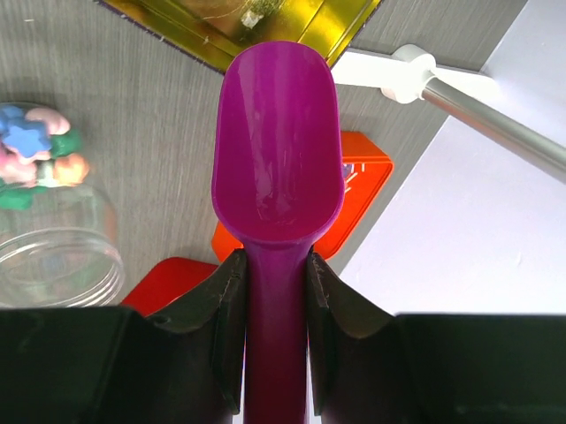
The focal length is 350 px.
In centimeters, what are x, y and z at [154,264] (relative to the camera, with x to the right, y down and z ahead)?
(-15.1, 6.1, 40.0)

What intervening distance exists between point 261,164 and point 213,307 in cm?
6.7

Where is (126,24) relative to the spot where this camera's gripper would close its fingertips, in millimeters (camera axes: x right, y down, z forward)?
(-97, -137, 69)

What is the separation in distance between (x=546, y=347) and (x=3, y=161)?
10.39 inches

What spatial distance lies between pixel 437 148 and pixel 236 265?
1.742 feet

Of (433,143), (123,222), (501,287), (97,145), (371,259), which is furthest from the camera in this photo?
(371,259)

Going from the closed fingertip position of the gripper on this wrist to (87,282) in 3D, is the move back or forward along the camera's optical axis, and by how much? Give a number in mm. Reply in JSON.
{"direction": "forward", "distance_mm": 53}

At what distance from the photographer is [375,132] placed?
45.7cm

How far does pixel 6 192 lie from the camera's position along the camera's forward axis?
0.711 feet

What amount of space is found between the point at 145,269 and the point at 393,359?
400 mm

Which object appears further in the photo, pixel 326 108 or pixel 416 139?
pixel 416 139

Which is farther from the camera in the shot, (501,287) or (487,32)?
(501,287)

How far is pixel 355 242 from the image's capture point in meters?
0.689

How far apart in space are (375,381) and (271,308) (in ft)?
0.248

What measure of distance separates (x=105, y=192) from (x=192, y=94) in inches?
4.44

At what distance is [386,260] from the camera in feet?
2.205

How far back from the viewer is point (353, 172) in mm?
470

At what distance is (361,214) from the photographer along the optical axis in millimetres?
475

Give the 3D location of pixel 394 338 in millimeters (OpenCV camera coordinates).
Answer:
(13, 15, 39)

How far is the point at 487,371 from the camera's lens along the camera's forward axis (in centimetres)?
3.0

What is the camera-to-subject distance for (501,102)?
0.478 m

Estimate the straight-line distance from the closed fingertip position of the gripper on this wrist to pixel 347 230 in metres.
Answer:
0.359

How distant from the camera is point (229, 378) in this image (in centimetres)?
8.3

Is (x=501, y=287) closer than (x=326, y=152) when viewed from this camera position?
No

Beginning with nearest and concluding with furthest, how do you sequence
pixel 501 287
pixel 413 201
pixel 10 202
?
1. pixel 10 202
2. pixel 501 287
3. pixel 413 201

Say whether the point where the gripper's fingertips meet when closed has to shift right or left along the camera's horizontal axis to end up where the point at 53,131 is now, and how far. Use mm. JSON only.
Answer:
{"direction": "left", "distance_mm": 143}

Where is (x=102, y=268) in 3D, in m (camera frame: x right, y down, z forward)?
(-0.107, 0.034, 0.201)
